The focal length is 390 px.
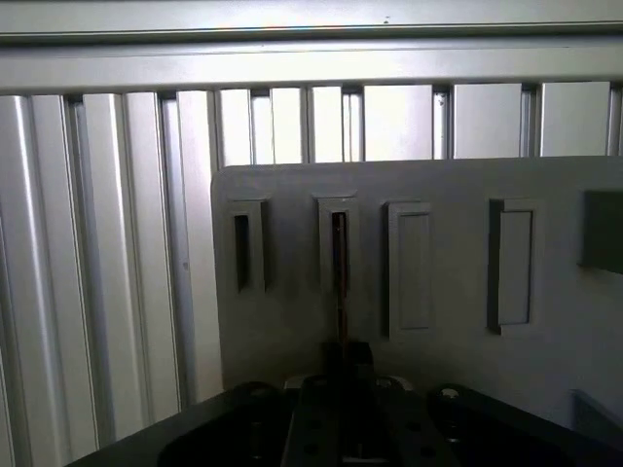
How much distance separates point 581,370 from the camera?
17.4cm

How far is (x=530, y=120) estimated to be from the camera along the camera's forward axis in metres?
0.169

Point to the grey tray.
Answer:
(438, 186)

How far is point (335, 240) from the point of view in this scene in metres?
0.157

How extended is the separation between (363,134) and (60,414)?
0.620ft

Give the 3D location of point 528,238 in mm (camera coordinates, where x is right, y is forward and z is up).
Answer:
(90, 159, 0)

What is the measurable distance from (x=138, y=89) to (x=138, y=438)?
13.7 cm

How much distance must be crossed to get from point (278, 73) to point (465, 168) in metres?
0.088

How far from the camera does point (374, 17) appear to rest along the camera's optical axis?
0.160 m

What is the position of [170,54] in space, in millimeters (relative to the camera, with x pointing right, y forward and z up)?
(-60, 161, 77)

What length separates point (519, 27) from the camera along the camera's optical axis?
0.163 metres

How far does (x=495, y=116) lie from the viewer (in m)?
0.167

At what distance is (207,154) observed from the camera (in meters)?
0.165

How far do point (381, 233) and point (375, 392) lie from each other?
0.231ft

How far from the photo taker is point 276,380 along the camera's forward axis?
0.554ft
